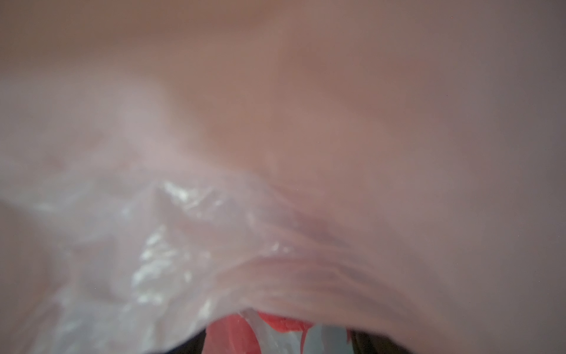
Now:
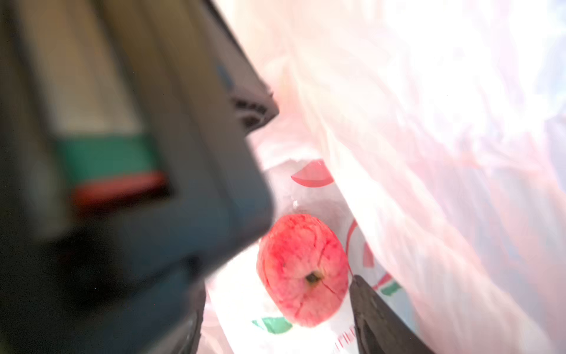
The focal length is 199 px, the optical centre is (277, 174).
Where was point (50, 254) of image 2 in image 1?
moved
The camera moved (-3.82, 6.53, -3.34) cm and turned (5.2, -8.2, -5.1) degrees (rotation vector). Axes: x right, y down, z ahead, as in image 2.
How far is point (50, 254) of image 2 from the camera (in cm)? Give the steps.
Match in image 1: it moved, so can't triangulate
Depth by eye ~ 2.6 cm
